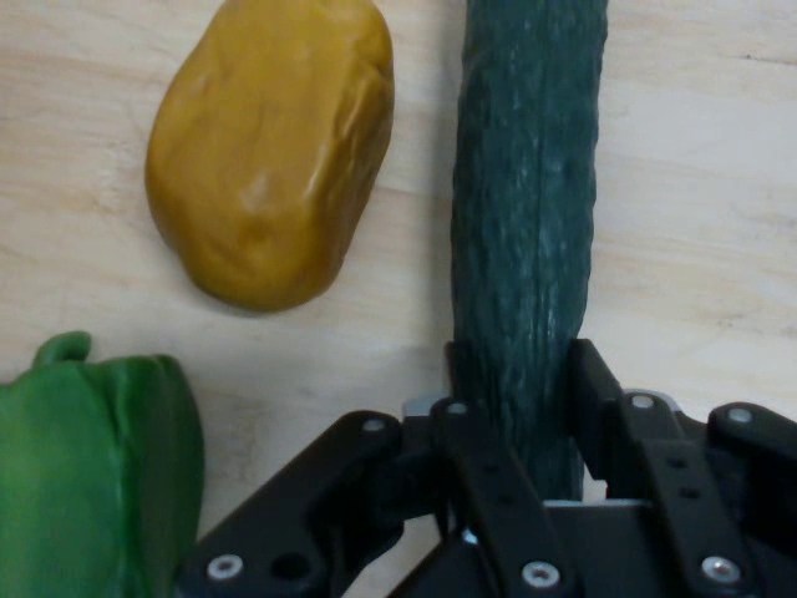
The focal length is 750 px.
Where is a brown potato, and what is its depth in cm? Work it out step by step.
Pixel: (269, 150)
Opposite edges: (163, 100), (373, 180)
Size in the image = √((373 − 163)² + (180 − 100)²) = 225 px
Real size ≈ 6.2 cm
Distance from the camera = focal length × real size / size in the image = 750 × 6.2 / 225 = 20.7 cm
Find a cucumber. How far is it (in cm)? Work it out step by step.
Pixel: (524, 248)
Opposite edges: (452, 243), (590, 250)
Size in the image = √((590 − 452)² + (250 − 243)²) = 138 px
Real size ≈ 3.6 cm
Distance from the camera = focal length × real size / size in the image = 750 × 3.6 / 138 = 19.6 cm
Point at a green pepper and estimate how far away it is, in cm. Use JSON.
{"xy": [94, 474], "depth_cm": 16.5}
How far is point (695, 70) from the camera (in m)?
0.241
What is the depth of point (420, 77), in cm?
24.3
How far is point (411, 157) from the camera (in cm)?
23.9
